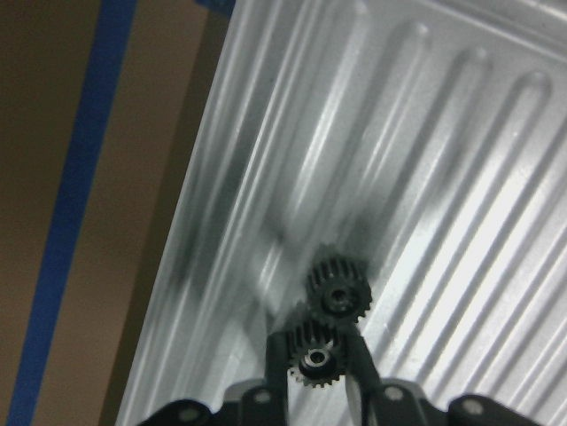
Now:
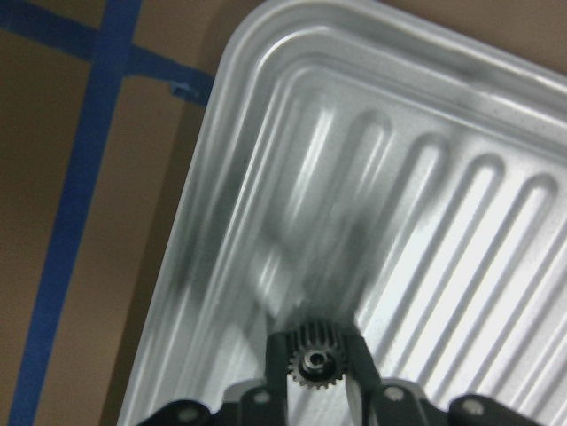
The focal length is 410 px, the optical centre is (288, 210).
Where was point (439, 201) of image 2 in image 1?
[479, 126]
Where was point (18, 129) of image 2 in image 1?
[31, 41]
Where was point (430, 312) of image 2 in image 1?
[464, 249]
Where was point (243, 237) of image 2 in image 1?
[268, 163]
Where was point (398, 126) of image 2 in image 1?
[438, 39]
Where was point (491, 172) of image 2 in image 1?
[537, 92]
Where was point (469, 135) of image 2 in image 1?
[514, 51]
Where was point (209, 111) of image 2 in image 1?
[235, 20]
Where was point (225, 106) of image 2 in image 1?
[253, 13]
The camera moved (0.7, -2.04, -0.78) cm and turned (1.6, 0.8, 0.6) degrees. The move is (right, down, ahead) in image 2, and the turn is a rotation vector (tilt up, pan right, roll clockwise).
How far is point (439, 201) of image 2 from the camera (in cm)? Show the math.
Match in image 1: (479, 126)
Lens distortion: small
Without the rotation = (479, 126) rotated by (-1.6, -0.8, -0.6) degrees = (470, 136)
Shift in y = 136 - 201 = -65 px
Pixels from centre = 136 - 210 = -74 px
Depth = (focal length * move down - pixels from centre * move ahead) / shift = (410 * (-2.04) - (-74) * (-0.78)) / (-65) = (-836.4 - 57.72) / (-65) = -894.12 / (-65) = 13.8 cm
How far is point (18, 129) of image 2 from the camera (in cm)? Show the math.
Match in image 1: (31, 41)
Lens distortion: small
Without the rotation = (31, 41) rotated by (-1.6, -0.8, -0.6) degrees = (24, 56)
Shift in y = 56 - 129 = -73 px
Pixels from centre = 56 - 210 = -154 px
Depth = (focal length * move down - pixels from centre * move ahead) / shift = (410 * (-2.04) - (-154) * (-0.78)) / (-73) = (-836.4 - 120.12) / (-73) = -956.52 / (-73) = 13.1 cm
